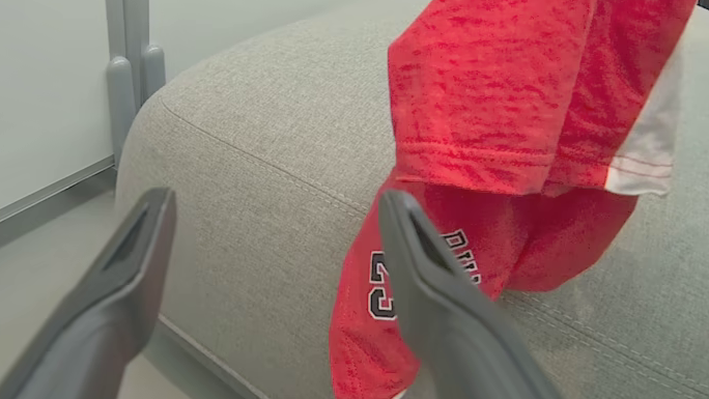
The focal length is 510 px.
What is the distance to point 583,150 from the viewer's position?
9.74 inches

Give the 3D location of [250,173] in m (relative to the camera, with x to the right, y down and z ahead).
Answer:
(-0.079, -0.020, 0.381)

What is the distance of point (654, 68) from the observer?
0.746 feet

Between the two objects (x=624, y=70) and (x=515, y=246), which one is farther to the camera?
(x=515, y=246)

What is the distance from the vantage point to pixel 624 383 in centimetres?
31.4

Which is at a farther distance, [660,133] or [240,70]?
[240,70]

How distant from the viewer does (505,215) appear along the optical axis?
276 mm

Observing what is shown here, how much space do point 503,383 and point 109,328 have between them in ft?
0.178

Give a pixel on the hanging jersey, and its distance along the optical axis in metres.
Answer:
[532, 58], 0.218 metres

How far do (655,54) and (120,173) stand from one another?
415 mm

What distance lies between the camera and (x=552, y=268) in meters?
0.297

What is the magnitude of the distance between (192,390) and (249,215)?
0.958 feet

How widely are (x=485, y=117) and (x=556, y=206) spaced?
3.41 inches

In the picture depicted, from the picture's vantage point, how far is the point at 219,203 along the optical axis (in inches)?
15.25

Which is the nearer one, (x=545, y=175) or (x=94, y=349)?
(x=94, y=349)

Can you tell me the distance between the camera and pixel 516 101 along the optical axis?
0.221 metres

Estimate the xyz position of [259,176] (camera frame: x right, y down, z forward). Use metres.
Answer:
(-0.071, -0.018, 0.379)

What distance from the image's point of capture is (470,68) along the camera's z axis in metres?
0.223
